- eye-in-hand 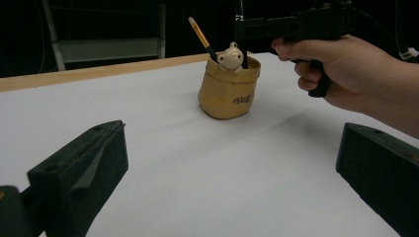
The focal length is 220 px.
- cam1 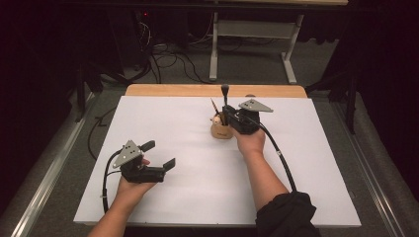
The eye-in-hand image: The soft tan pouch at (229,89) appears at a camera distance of 288 millimetres.
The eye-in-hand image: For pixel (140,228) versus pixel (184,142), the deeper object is pixel (184,142).
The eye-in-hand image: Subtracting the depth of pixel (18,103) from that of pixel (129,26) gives 1298 millimetres.
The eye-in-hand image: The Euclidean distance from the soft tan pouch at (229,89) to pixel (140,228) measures 191 millimetres.
